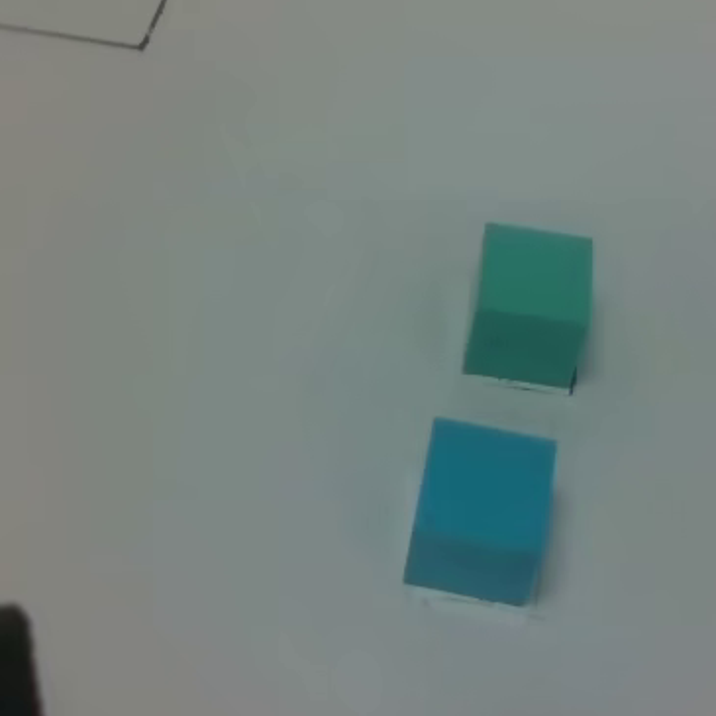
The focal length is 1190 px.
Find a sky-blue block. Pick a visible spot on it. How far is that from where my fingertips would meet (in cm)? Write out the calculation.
Where the fingertips would meet: at (432, 642), depth ≈ 12.0 cm
Sky-blue block: at (483, 505), depth ≈ 36.0 cm
Ahead = object depth - fingertip depth = 36.0 - 12.0 = 24.0 cm
Right of the fingertips ≈ 2.0 cm
Down from the fingertips ≈ 1.8 cm
Total distance = √(ahead² + right² + down²) = √(24.0² + 2.0² + 1.8²) = 24.2 cm
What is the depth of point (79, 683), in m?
0.352
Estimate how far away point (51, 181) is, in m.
0.481
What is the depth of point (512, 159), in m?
0.519
